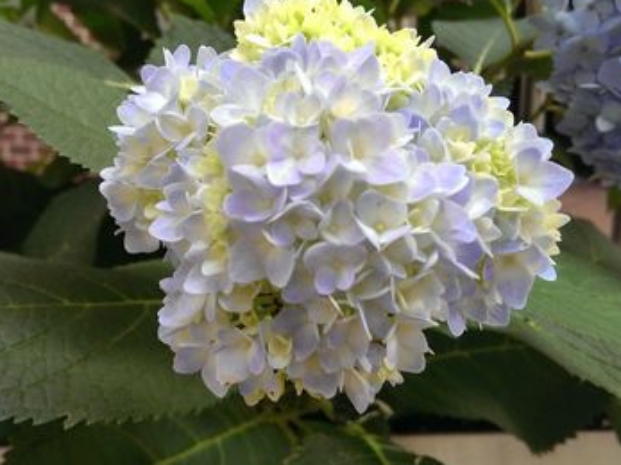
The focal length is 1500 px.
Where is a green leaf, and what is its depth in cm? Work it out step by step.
Position in the image: (500, 388)
Opposite edges: (407, 376), (602, 410)
Span in the image = sqrt((602 - 407)^2 + (410 - 376)^2) = 198 px
Real span: about 7.9 cm
Distance from the camera = focal length * real span / span in the image = 1500 * 7.9 / 198 = 59.8 cm
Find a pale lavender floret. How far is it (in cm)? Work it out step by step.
Position in the image: (321, 213)
Opposite edges: (102, 188), (553, 242)
Span in the image = sqrt((553 - 102)^2 + (242 - 188)^2) = 454 px
Real span: about 12.5 cm
Distance from the camera = focal length * real span / span in the image = 1500 * 12.5 / 454 = 41.3 cm
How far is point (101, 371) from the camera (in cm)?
47.1
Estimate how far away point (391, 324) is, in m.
0.412
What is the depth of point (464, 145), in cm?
42.2
